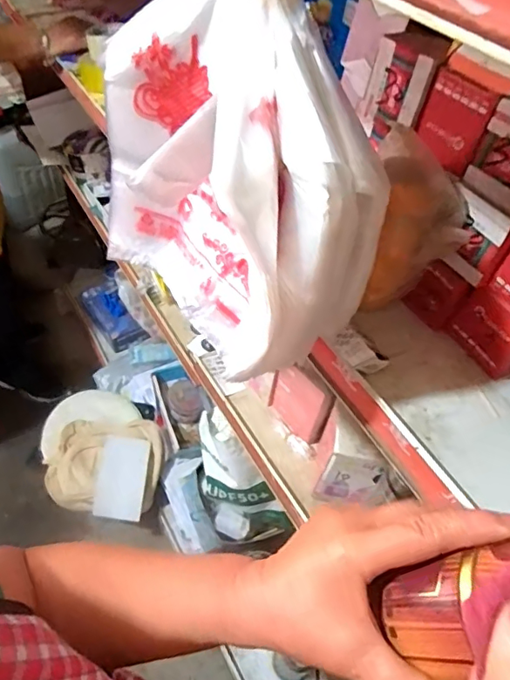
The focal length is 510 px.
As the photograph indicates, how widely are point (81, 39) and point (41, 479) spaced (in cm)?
96.1

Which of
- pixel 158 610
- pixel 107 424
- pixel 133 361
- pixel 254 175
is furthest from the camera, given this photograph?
pixel 133 361

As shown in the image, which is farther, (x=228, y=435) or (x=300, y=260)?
(x=228, y=435)

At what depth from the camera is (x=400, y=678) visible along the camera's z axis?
22.4 centimetres

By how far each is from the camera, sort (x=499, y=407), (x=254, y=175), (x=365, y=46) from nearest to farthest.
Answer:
1. (x=254, y=175)
2. (x=499, y=407)
3. (x=365, y=46)

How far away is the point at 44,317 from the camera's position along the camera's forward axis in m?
1.837

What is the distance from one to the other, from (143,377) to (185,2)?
1.191 metres

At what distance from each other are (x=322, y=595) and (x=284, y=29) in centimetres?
31.4

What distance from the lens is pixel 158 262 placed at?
498 mm

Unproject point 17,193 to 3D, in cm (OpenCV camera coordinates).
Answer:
(-96.7, -58.9, 199.7)

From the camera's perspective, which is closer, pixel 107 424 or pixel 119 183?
pixel 119 183

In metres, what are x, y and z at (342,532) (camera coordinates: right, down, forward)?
(0.043, 0.097, 0.254)

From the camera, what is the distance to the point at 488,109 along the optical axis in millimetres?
446

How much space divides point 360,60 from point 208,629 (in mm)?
566

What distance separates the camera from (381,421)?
47.0cm

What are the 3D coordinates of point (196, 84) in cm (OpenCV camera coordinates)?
(-4.5, -18.5, 38.1)

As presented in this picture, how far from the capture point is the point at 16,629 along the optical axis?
0.646 ft

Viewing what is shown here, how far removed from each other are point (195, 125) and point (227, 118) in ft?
0.119

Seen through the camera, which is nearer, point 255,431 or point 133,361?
point 255,431

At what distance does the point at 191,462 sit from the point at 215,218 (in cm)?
95.9

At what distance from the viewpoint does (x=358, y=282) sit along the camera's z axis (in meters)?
0.412

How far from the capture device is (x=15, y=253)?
6.689 ft

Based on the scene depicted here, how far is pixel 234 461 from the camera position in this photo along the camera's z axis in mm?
988
